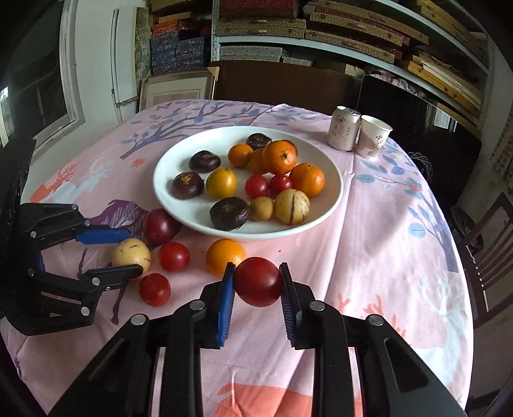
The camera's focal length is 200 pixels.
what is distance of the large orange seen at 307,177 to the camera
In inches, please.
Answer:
9.2 in.
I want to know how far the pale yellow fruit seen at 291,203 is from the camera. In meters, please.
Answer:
0.204 m.
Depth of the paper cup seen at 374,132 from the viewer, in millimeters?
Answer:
321 mm.
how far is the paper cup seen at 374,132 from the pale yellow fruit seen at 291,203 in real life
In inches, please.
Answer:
11.1 in.
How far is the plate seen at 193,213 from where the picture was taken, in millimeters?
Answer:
220 mm.
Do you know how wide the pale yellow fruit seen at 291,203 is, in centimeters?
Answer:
3.9 cm.
